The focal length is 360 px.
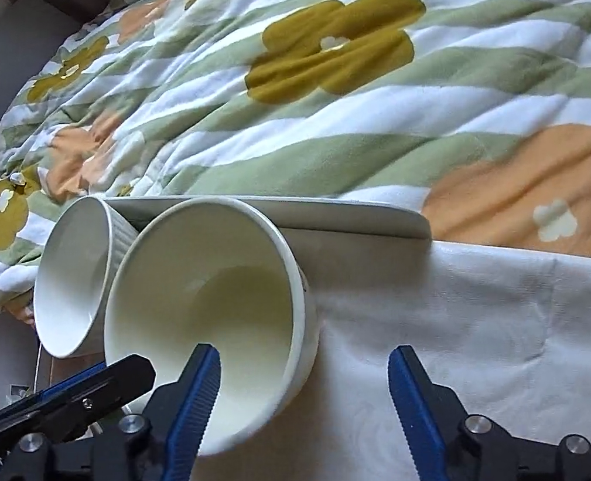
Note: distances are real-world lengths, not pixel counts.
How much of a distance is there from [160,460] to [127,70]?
88.1cm

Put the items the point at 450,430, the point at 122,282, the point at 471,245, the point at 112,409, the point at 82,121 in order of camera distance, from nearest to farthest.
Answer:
the point at 450,430
the point at 112,409
the point at 471,245
the point at 122,282
the point at 82,121

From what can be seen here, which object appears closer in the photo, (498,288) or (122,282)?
(498,288)

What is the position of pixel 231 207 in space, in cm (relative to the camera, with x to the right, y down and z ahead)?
(-2.7, -1.4, 14.9)

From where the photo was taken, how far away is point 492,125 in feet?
1.113

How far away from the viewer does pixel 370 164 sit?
1.264 ft

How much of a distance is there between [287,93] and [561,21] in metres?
0.420

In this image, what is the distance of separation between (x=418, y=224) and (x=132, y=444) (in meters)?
0.133

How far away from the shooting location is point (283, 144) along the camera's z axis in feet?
1.457

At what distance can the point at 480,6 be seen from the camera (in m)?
0.386

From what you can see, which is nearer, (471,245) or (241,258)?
(471,245)

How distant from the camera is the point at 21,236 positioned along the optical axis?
2.162 feet

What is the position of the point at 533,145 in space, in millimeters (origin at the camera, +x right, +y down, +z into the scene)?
(255, -106, 317)

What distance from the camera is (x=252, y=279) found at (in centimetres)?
19.0

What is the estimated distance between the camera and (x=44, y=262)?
0.232 m

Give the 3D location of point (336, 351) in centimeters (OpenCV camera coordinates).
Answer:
(2.0, 5.3, 16.6)

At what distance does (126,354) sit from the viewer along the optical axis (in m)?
0.164

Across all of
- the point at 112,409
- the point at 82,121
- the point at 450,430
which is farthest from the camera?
the point at 82,121

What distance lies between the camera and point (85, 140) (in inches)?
29.00

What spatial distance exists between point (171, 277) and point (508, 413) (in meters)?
0.176

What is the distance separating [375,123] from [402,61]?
0.111 metres

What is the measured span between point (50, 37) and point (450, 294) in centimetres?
154.8

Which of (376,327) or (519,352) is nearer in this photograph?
(519,352)
